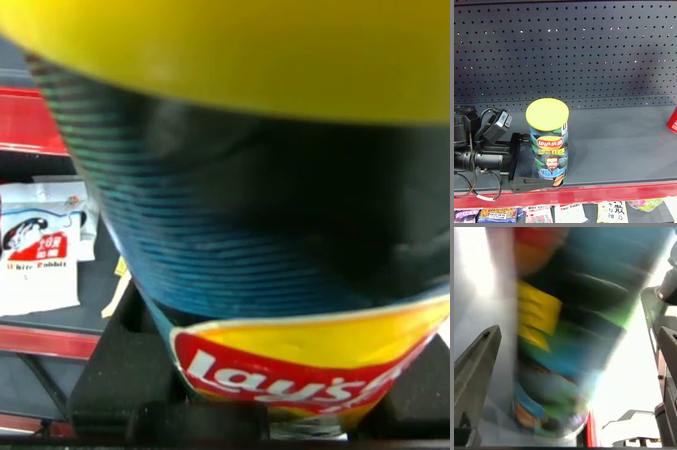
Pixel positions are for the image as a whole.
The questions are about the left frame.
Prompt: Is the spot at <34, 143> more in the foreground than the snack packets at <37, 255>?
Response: yes

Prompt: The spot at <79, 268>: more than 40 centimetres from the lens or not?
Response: yes

